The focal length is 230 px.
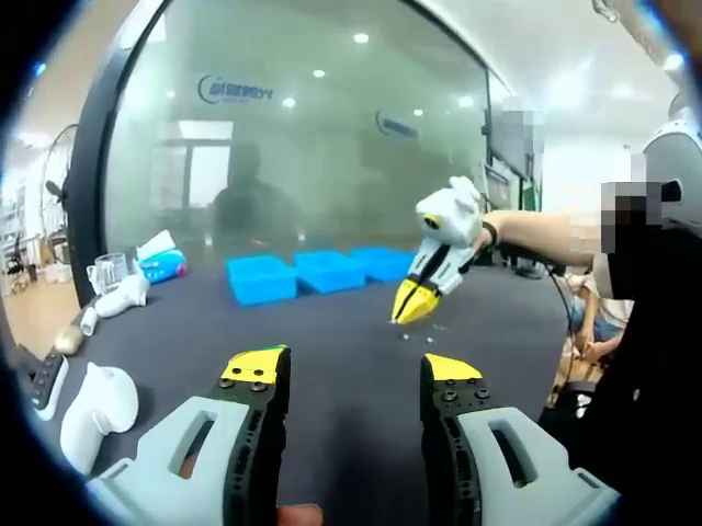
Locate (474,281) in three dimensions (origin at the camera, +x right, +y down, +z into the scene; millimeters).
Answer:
(324, 72, 588)

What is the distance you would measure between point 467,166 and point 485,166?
44.3 cm

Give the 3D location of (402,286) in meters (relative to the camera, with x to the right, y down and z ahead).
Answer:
(0.061, 0.044, 0.318)

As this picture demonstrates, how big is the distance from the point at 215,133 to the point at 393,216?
71.6 cm

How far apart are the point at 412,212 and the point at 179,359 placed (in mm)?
964

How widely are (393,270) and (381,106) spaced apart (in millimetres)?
663

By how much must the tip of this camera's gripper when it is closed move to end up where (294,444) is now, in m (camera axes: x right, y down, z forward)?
(-0.046, 0.095, 0.005)

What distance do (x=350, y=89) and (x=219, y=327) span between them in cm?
84.0

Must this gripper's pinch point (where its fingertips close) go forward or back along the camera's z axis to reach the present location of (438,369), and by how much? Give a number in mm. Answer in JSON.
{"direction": "back", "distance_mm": 39}

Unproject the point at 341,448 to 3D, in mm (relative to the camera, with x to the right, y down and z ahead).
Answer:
(-12, 147, 130)

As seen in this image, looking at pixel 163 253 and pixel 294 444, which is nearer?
pixel 294 444

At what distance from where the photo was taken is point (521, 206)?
4.356 feet

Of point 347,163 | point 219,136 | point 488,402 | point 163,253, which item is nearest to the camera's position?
point 488,402

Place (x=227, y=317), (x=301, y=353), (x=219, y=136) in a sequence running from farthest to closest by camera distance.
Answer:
(x=219, y=136), (x=227, y=317), (x=301, y=353)

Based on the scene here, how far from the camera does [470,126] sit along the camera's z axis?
3.770 feet

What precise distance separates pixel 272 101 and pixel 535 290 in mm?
942

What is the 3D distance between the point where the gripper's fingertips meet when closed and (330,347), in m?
0.168

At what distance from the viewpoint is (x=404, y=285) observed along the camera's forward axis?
31.6 centimetres

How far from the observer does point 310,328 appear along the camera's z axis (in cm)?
32.1

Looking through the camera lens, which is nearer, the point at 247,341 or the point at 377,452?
the point at 377,452

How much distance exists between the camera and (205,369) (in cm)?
19.2

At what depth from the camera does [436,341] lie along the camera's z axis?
295 mm

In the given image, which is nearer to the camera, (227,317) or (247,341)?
(247,341)

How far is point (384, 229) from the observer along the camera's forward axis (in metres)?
0.910

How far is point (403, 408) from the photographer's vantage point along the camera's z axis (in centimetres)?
17.7

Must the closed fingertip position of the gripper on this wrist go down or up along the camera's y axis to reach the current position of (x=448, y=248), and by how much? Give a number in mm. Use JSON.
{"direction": "up", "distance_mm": 60}

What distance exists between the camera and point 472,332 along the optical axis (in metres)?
0.314
